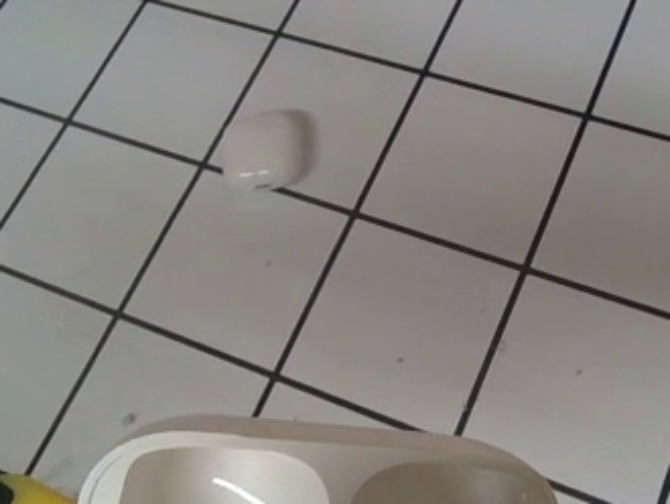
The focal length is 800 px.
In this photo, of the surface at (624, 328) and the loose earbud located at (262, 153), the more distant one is the loose earbud located at (262, 153).
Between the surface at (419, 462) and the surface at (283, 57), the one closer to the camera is the surface at (419, 462).
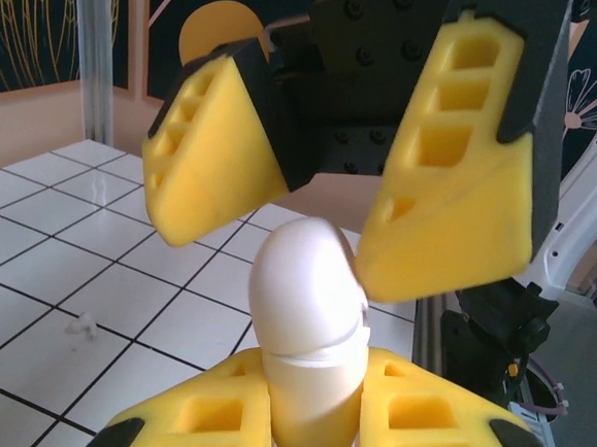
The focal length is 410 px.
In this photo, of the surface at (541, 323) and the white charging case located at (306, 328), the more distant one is the surface at (541, 323).
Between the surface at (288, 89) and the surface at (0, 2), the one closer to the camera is the surface at (288, 89).
